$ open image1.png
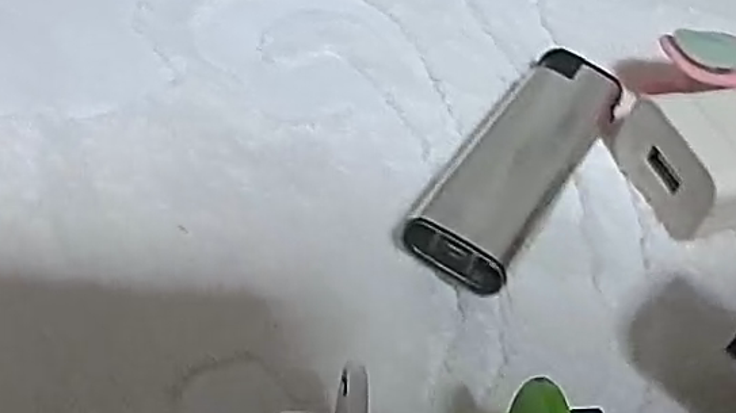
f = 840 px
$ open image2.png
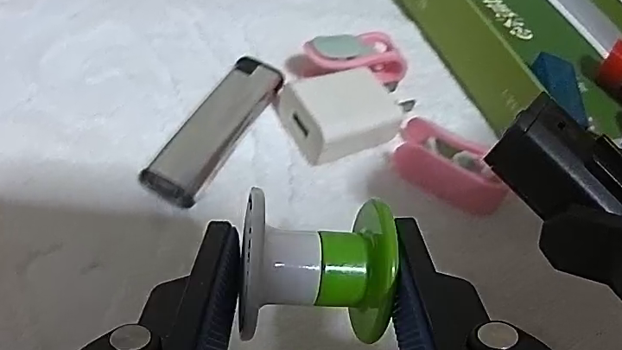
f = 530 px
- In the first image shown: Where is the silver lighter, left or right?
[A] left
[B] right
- B
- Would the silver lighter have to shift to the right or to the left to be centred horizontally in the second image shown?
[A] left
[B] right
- B
